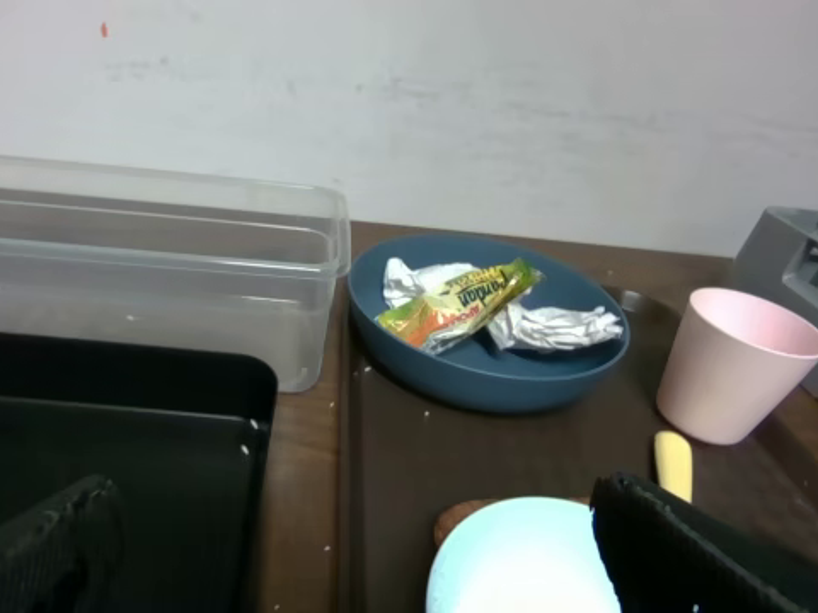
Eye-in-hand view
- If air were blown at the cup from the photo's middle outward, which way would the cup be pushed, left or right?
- Right.
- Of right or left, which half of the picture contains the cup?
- Right.
